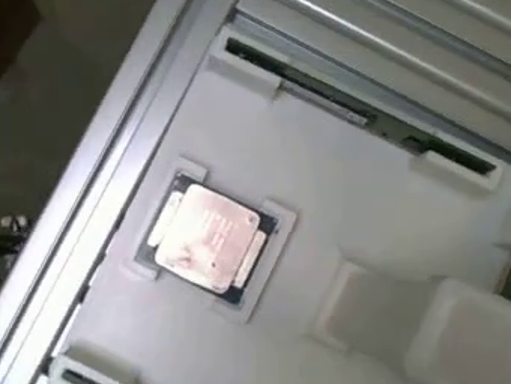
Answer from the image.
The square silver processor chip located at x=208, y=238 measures 4.8 cm across.
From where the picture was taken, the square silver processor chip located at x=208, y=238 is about 27.5 cm away.
